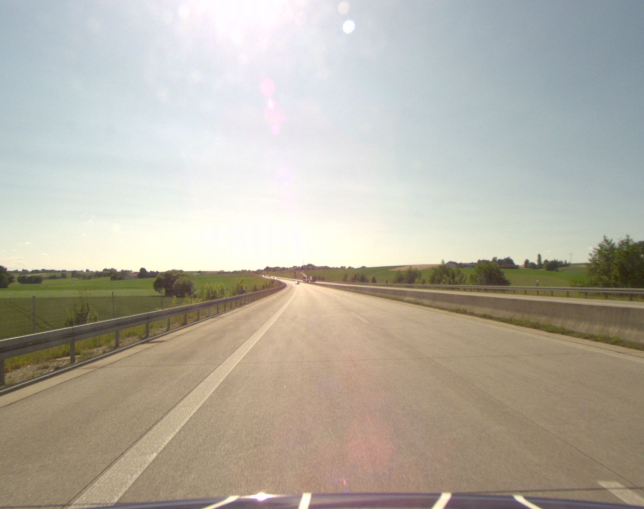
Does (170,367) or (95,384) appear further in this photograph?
(170,367)

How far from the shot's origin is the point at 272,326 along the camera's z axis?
15250 mm

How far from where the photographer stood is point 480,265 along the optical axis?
5938 cm

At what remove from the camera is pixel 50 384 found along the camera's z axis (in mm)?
6977

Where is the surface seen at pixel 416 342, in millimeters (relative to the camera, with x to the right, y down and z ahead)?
(2386, 2261, 10457)

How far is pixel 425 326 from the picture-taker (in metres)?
13.9

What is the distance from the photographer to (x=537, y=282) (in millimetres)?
35642

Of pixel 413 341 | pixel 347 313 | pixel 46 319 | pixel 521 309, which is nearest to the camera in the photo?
pixel 413 341

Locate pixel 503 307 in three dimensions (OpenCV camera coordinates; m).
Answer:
(6.44, 1.94, 14.83)

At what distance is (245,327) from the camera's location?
50.7 ft

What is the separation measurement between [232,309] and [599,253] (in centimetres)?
3071

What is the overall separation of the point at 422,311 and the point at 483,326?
6.71 meters

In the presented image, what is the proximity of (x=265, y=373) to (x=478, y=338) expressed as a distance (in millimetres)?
6423

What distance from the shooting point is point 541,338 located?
35.6ft

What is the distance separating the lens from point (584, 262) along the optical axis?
35939mm

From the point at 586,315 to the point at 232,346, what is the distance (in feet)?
29.8

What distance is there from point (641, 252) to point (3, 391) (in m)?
40.1

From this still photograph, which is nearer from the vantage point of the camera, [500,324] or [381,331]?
[381,331]

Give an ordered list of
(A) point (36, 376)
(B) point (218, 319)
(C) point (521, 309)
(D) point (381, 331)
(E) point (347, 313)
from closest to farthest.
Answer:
(A) point (36, 376)
(D) point (381, 331)
(C) point (521, 309)
(B) point (218, 319)
(E) point (347, 313)

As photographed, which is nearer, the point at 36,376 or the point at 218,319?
the point at 36,376

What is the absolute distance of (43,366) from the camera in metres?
8.46

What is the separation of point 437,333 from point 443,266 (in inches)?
2528

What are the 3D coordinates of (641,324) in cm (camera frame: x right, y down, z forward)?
(667, 148, 879)
